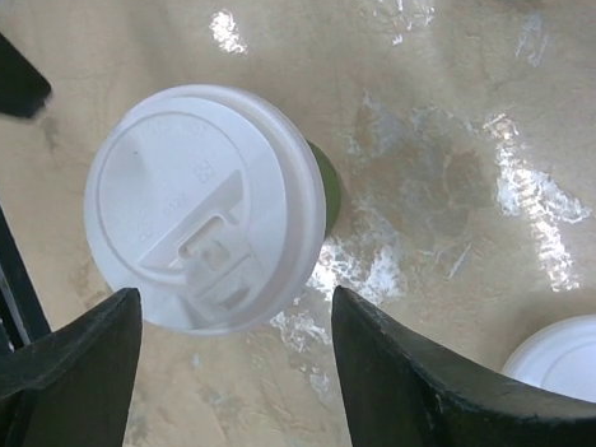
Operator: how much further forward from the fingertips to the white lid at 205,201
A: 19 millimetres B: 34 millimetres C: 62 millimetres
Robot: B
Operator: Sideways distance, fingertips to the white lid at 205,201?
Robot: 10 millimetres to the left
